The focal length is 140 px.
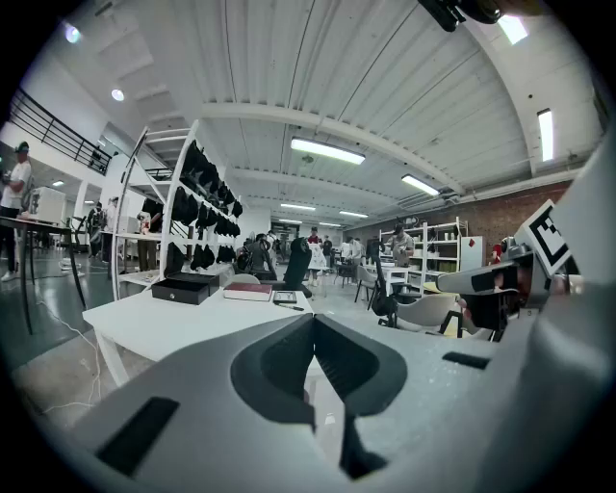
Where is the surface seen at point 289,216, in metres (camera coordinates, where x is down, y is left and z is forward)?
(-0.852, 0.667, 4.512)

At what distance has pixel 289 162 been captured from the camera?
2.924 meters

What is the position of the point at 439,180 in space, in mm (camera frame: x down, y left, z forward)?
(-1360, -2797, 2398)

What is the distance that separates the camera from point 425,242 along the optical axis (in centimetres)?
340.0

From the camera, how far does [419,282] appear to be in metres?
3.433

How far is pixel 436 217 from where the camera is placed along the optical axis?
3426mm

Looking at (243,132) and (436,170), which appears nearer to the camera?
(243,132)

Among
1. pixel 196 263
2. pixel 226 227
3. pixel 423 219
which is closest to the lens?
pixel 196 263

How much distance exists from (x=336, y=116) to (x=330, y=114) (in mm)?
88

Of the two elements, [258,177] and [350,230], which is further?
[350,230]

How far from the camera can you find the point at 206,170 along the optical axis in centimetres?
113.2

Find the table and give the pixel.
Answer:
[164, 323]

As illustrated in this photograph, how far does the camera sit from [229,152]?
2504mm

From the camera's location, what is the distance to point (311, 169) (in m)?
3.194

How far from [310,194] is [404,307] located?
152.62 inches

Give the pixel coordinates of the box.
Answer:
(183, 287)

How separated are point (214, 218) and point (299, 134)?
1.857 m

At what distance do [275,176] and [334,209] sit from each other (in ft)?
6.651

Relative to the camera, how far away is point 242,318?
451 mm
